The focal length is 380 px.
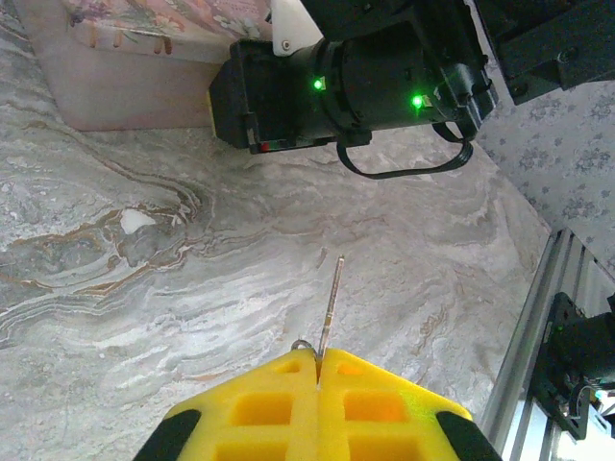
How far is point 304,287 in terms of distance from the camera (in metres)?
0.297

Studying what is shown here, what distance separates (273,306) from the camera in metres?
0.274

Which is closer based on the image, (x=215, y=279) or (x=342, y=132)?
(x=342, y=132)

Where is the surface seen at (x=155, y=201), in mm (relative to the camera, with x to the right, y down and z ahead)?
(-112, -21, 267)

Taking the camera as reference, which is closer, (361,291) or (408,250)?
(361,291)

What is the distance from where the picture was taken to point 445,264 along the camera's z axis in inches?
16.37

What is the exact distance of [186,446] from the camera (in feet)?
0.182

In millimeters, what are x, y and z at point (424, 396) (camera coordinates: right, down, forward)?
(20, 30, 68)

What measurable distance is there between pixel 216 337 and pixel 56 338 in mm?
87

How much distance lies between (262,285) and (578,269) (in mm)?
568

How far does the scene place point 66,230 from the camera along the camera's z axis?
0.226 metres

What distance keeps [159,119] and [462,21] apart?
0.720 feet

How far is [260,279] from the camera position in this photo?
281 mm

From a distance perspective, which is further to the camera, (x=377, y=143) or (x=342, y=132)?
(x=377, y=143)

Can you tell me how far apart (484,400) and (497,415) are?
0.018 metres

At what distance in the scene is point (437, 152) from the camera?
0.550 m

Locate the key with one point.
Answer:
(331, 304)

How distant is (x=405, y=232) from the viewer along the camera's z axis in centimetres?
40.6
